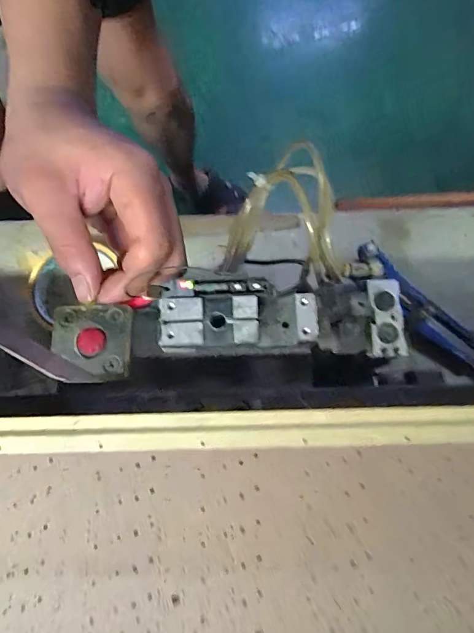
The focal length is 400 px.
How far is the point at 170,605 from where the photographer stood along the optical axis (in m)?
0.15

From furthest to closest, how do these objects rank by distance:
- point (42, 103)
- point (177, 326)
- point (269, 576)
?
point (42, 103)
point (177, 326)
point (269, 576)

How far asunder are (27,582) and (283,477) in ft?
0.36

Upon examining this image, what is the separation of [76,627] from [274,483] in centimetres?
9.4

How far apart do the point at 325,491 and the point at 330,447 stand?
18 millimetres

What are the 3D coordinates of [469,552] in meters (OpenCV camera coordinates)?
(0.094, 0.095, 0.159)

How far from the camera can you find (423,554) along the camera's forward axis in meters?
0.16

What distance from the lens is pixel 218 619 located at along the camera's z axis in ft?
0.50

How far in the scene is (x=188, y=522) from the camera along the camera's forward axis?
0.528 ft

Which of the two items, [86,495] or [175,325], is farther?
[175,325]

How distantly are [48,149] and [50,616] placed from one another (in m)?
0.21

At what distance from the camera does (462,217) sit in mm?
398

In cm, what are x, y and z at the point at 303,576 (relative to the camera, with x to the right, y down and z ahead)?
(2.6, 10.3, 15.7)

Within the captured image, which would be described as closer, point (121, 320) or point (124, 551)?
point (124, 551)

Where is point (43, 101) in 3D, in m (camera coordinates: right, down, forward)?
(-0.108, -0.120, 0.221)

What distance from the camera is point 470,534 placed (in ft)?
0.53

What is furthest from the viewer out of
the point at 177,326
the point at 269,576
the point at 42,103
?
the point at 42,103

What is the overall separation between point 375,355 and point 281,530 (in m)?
0.10

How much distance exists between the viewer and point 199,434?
0.17m

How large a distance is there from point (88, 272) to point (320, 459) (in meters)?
0.15

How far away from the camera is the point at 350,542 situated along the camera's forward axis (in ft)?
0.53

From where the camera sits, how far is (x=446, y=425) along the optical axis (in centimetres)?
16.9

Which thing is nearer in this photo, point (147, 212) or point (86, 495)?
point (86, 495)
